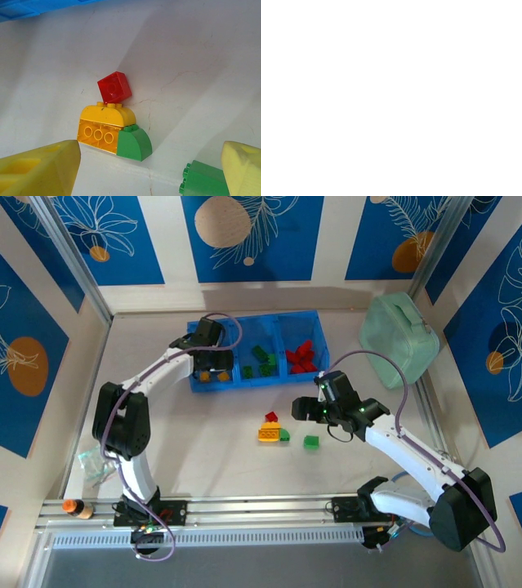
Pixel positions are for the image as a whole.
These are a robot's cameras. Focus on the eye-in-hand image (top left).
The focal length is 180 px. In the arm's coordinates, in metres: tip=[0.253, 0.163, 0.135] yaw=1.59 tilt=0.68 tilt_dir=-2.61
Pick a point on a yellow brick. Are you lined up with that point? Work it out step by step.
Yellow brick: pixel (105, 126)
Spot straight below the gripper: (190, 124)
Error right in the image: about -0.101 m
Error up in the image: about -0.005 m
Image right, in the arm's axes = (cos(yaw), sin(yaw)) = (cos(1.59), sin(1.59)) = (-0.019, 1.000)
Image up, in the arm's axes = (-sin(yaw), cos(yaw)) = (-1.000, -0.019)
Move = error right * image right + error up * image up = -0.101 * (-0.019, 1.000) + (-0.005) * (-1.000, -0.019) = (0.007, -0.101) m
New position = tip + move = (0.253, 0.163) + (0.007, -0.101) = (0.260, 0.062) m
Length of the move = sqrt(0.007^2 + (-0.101)^2) = 0.101 m
Lined up (within 0.02 m)? 0.101 >= 0.02, so no
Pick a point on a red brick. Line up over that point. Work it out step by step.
Red brick: pixel (114, 88)
Spot straight below the gripper: (190, 124)
Error right in the image: about -0.087 m
Error up in the image: about 0.043 m
Image right, in the arm's axes = (cos(yaw), sin(yaw)) = (cos(1.59), sin(1.59)) = (-0.019, 1.000)
Image up, in the arm's axes = (-sin(yaw), cos(yaw)) = (-1.000, -0.019)
Move = error right * image right + error up * image up = -0.087 * (-0.019, 1.000) + 0.043 * (-1.000, -0.019) = (-0.041, -0.088) m
New position = tip + move = (0.253, 0.163) + (-0.041, -0.088) = (0.212, 0.075) m
Length of the move = sqrt((-0.041)^2 + (-0.088)^2) = 0.097 m
Lined up already (within 0.02 m)? 0.097 >= 0.02, so no
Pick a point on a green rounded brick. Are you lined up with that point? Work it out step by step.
Green rounded brick: pixel (134, 144)
Spot straight below the gripper: (190, 124)
Error right in the image: about -0.055 m
Error up in the image: about -0.020 m
Image right, in the arm's axes = (cos(yaw), sin(yaw)) = (cos(1.59), sin(1.59)) = (-0.019, 1.000)
Image up, in the arm's axes = (-sin(yaw), cos(yaw)) = (-1.000, -0.019)
Move = error right * image right + error up * image up = -0.055 * (-0.019, 1.000) + (-0.020) * (-1.000, -0.019) = (0.021, -0.055) m
New position = tip + move = (0.253, 0.163) + (0.021, -0.055) = (0.274, 0.108) m
Length of the move = sqrt(0.021^2 + (-0.055)^2) = 0.059 m
Lined up (within 0.02 m)? 0.059 >= 0.02, so no
